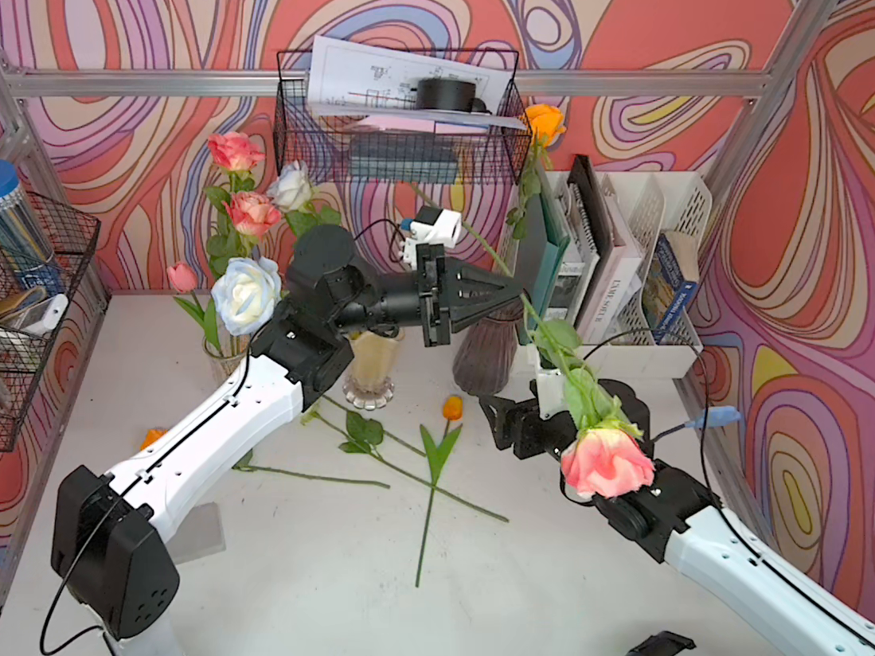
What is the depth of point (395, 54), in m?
0.859
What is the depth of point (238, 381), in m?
0.535
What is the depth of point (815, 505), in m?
0.845
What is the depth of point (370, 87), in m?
0.884
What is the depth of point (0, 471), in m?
0.914
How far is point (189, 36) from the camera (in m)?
0.882
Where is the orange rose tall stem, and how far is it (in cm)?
(546, 125), 87.6 cm
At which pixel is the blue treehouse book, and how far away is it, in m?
(667, 294), 1.027 m
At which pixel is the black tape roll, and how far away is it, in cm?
(455, 95), 83.7 cm
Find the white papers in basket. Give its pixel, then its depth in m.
(346, 79), 0.877 m
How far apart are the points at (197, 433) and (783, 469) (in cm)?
91.4
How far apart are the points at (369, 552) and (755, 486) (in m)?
0.665
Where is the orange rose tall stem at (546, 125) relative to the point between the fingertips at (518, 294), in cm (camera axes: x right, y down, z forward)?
12.4, -27.9, 29.1
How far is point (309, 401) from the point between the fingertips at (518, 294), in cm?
23.5
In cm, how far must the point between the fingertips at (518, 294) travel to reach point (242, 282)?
28.6
